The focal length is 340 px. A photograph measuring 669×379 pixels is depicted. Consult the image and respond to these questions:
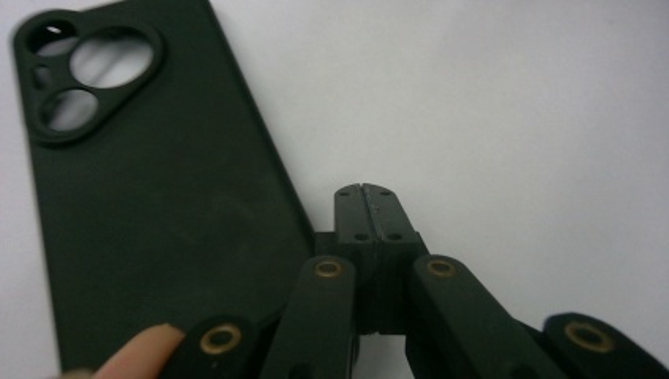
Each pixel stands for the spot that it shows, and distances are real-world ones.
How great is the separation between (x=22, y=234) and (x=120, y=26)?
87mm

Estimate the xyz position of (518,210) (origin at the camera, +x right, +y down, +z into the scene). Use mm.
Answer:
(66, 8, 123)

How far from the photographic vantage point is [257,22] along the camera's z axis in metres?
0.156

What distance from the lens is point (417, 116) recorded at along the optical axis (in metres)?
0.138

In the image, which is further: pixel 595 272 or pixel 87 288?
pixel 595 272

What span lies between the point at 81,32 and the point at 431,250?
160 millimetres

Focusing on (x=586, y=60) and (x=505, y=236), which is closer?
(x=505, y=236)

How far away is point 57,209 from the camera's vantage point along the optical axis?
97 millimetres

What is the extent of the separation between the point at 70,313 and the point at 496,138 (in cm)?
15.0

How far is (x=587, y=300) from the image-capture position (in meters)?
0.111

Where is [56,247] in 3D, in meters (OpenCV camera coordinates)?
(-0.077, 0.016, 0.093)

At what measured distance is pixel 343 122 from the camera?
0.136 metres

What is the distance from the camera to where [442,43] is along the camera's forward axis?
154 mm

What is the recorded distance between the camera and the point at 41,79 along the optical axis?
0.130 meters

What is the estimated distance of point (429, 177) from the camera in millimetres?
127

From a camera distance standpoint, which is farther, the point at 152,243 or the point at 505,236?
the point at 505,236

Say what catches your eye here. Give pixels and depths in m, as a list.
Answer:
- case [158,206]: 0.098 m

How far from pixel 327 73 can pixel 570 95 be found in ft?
0.340
